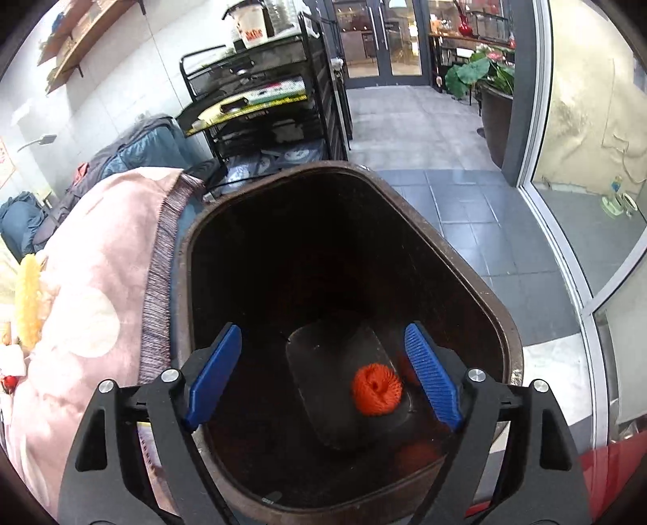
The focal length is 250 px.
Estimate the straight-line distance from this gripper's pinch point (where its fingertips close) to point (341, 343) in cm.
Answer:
33.9

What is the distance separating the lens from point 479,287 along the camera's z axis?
5.62 inches

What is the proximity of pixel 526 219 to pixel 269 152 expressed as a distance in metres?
1.198

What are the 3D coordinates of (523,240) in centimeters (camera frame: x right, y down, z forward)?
(90.4, -9.8, 86.8)

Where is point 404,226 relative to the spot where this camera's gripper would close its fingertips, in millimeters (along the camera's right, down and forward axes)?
(67, -66, 75)

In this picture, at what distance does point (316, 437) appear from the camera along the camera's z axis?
321mm

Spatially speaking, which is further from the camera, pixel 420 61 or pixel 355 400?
pixel 420 61

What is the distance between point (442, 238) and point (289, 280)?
0.822 ft

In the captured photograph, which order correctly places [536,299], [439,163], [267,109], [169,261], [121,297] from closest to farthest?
[121,297], [169,261], [267,109], [536,299], [439,163]

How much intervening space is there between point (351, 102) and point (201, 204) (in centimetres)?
310.8

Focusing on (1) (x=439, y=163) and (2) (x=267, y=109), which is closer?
(2) (x=267, y=109)

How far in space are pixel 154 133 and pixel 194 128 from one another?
57.7cm

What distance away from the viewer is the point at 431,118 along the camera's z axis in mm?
2122

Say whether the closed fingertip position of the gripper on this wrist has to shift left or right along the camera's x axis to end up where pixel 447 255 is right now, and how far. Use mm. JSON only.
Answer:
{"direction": "right", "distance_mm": 87}

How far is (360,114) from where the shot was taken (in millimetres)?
2442

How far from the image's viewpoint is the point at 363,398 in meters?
0.343

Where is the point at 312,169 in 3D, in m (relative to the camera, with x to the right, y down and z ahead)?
(-0.014, -0.104, 0.266)

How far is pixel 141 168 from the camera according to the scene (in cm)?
31.5

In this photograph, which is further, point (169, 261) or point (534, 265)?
point (534, 265)

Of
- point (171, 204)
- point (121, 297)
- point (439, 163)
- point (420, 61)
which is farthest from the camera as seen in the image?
point (420, 61)

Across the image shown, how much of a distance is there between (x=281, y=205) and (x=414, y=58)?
13.746 ft

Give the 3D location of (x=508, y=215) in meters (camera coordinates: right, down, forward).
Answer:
(0.912, -0.231, 0.976)

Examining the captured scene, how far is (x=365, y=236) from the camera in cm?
29.7

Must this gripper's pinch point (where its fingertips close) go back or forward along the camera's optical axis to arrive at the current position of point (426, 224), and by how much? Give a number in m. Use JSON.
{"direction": "forward", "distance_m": 0.057}

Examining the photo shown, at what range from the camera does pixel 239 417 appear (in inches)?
6.76

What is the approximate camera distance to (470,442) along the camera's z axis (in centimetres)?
4.2

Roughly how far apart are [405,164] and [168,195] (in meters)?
1.611
